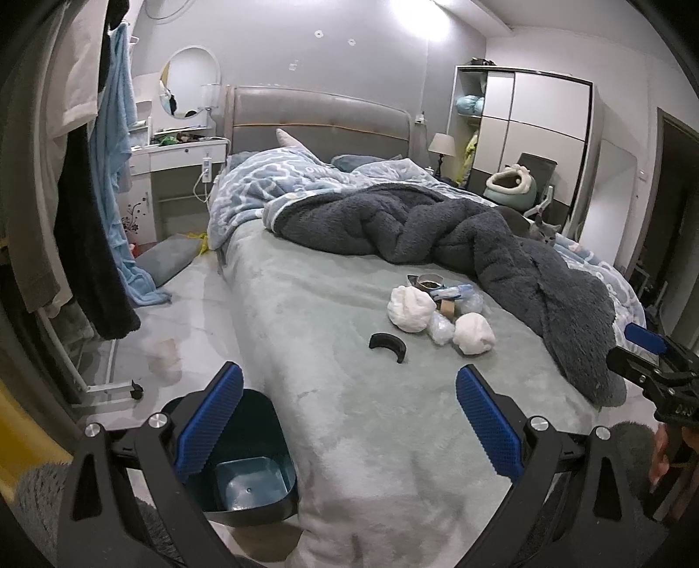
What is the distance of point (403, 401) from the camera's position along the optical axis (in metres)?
0.277

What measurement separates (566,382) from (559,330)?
0.288ft

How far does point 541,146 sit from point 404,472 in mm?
2506

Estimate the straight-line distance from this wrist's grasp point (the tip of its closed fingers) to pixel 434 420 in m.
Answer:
0.187

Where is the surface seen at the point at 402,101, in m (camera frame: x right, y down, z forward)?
(0.501, -1.706, 1.974)

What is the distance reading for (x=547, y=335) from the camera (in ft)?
1.216

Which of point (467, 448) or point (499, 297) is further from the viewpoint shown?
point (499, 297)

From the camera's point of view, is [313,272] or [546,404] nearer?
[546,404]

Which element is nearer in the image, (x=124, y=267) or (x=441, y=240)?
(x=441, y=240)

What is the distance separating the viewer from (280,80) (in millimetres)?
1465

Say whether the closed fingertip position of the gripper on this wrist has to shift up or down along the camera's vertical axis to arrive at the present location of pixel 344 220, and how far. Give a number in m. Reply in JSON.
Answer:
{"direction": "up", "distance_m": 0.180}

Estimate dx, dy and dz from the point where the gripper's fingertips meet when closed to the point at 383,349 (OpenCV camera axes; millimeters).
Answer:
(49, 45, 219)

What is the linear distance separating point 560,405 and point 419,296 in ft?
0.902

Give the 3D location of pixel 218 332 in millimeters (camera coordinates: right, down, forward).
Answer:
(-495, 166, 945)

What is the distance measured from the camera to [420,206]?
2.180ft

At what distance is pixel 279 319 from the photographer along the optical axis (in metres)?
0.414

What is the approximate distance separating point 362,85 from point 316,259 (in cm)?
201.6

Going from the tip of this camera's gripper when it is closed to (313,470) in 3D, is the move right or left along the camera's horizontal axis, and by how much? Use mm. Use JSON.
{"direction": "left", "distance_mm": 38}

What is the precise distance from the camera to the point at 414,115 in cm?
210.4

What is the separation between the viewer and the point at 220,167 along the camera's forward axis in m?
1.391

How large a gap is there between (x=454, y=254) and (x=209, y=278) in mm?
1170

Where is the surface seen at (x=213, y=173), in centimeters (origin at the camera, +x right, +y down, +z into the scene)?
(-81.1, -70.4, 138.4)

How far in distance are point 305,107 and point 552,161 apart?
6.369ft

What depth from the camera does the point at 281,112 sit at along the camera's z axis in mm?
1489

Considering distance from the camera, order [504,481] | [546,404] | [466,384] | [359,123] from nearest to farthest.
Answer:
[466,384]
[504,481]
[546,404]
[359,123]

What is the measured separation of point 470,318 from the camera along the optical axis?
1.170 feet

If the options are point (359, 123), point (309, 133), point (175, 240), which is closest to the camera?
point (175, 240)
